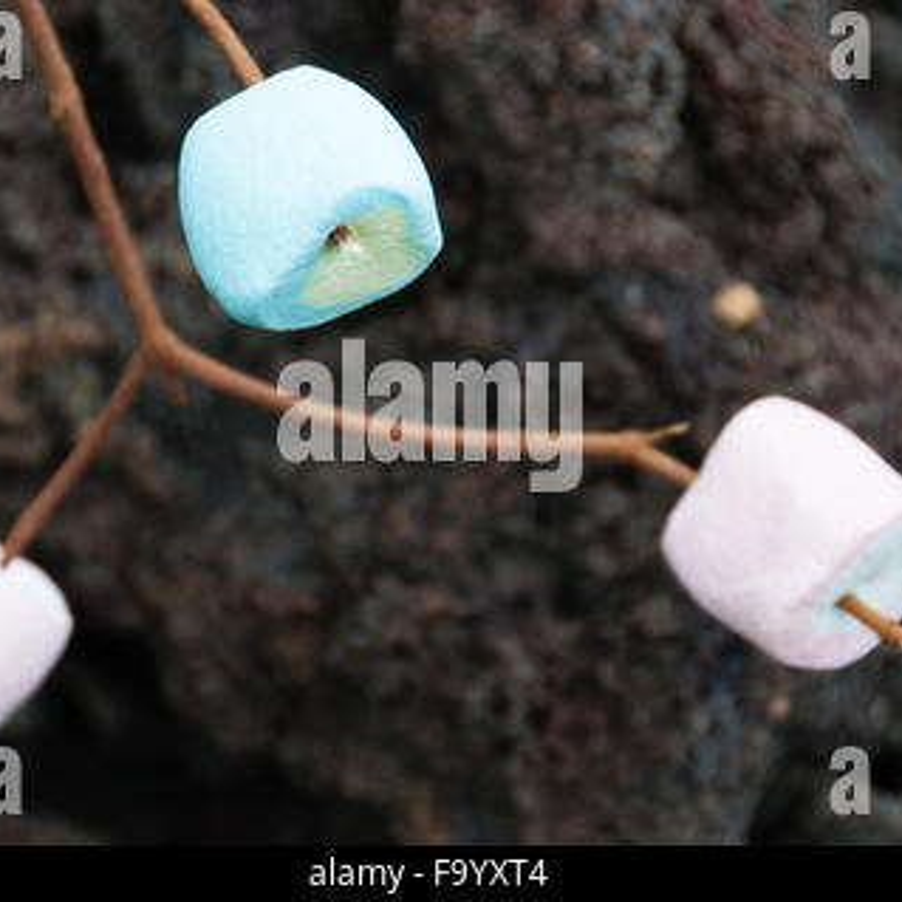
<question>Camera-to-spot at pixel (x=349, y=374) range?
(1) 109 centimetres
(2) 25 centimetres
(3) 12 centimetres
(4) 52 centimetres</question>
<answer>2</answer>
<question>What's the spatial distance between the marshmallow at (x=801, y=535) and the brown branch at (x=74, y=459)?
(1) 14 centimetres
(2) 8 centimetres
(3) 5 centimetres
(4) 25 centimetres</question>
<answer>2</answer>
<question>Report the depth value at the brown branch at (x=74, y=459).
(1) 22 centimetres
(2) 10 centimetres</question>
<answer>1</answer>
